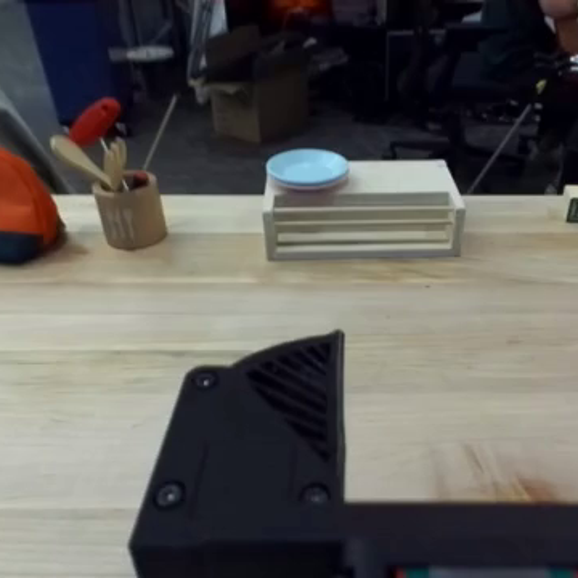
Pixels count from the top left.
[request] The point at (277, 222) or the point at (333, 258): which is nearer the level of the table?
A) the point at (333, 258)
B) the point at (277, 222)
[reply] A)
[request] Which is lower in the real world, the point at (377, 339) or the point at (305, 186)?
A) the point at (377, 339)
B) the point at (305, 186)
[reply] A)
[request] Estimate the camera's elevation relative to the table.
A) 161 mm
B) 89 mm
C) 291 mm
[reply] C)
